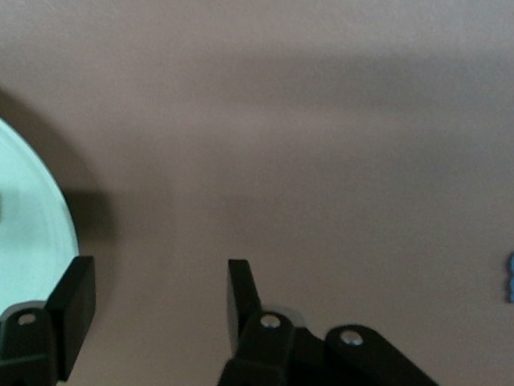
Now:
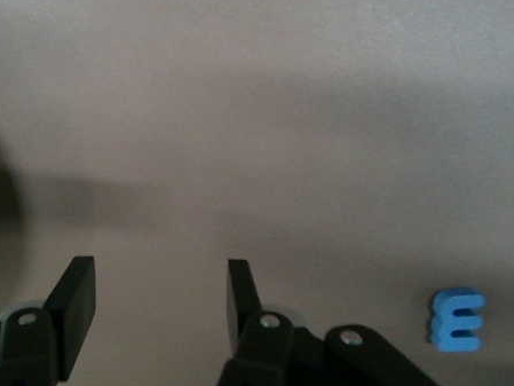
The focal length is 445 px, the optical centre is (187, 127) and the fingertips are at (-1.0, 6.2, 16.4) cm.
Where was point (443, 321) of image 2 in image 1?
out of view
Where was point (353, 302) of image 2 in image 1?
[430, 271]
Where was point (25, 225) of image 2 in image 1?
[115, 232]
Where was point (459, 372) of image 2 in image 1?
out of view
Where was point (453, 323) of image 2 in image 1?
out of view
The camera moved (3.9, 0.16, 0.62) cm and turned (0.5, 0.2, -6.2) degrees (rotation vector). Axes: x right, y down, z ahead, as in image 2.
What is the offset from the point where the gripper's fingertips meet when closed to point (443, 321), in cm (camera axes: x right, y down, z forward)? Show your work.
Same point in image 1: out of view, so can't triangulate
Depth ≈ 25.0 cm
Right of the camera ≈ 14.5 cm
Down from the camera ≈ 11.0 cm
From the fingertips = (right, down, depth) - fingertips = (14.5, 11.0, 25.0) - (-1.0, 6.2, 16.4) = (15.5, 4.8, 8.6) cm
Would the fingertips close on that exact spot? no
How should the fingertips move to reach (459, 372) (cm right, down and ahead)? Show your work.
Same point in image 1: out of view, so can't triangulate
Depth ≈ 26.6 cm
Right of the camera ≈ 16.4 cm
Down from the camera ≈ 14.8 cm
From the fingertips = (right, down, depth) - fingertips = (16.4, 14.8, 26.6) - (-1.0, 6.2, 16.4) = (17.4, 8.6, 10.2) cm
Would the fingertips close on that exact spot? no
